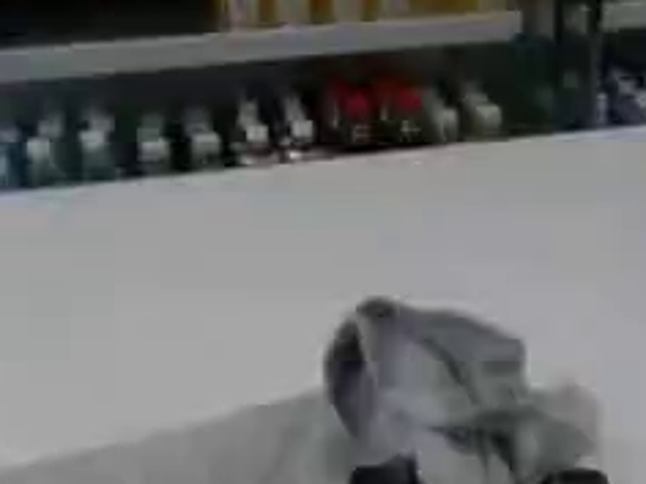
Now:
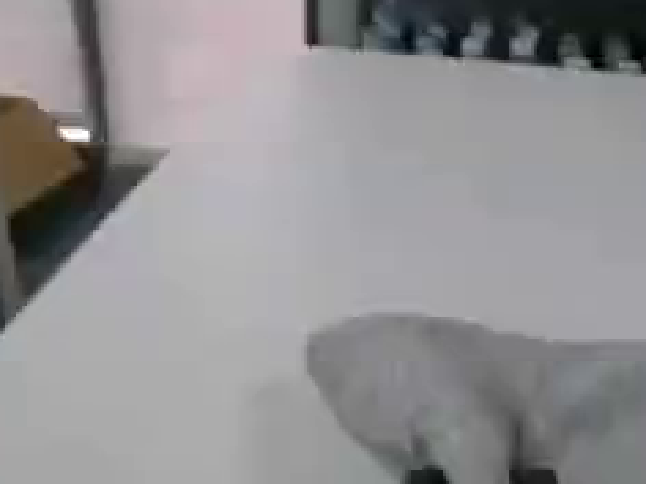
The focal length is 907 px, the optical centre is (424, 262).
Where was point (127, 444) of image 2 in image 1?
out of view
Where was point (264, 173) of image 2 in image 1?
out of view
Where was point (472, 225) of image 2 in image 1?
out of view
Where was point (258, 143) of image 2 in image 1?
out of view
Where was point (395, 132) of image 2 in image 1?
out of view
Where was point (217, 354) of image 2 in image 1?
out of view
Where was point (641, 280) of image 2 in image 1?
out of view
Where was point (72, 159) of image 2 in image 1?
out of view
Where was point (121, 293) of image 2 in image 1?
out of view
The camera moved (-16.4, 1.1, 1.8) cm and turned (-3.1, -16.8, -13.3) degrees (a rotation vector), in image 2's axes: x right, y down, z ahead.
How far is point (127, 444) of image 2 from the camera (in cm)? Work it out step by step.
In image 1: out of view, so can't triangulate
Depth by eye ≈ 24.4 cm
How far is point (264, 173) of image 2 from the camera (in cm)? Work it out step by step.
In image 1: out of view, so can't triangulate
Depth by eye ≈ 40.4 cm
